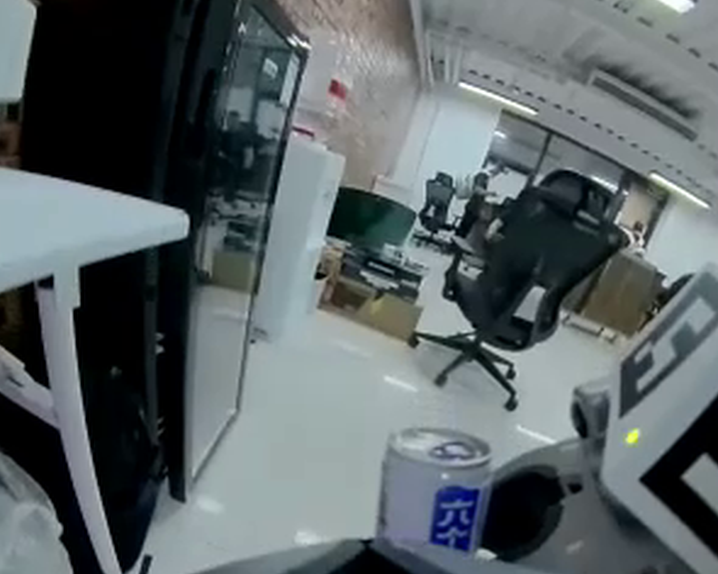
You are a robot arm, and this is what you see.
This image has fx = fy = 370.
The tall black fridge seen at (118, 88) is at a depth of 495 mm.
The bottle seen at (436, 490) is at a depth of 126 mm.
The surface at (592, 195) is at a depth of 1286 mm.
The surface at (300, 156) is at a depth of 1381 mm.
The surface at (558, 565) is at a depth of 92 mm.
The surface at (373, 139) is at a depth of 3616 mm.
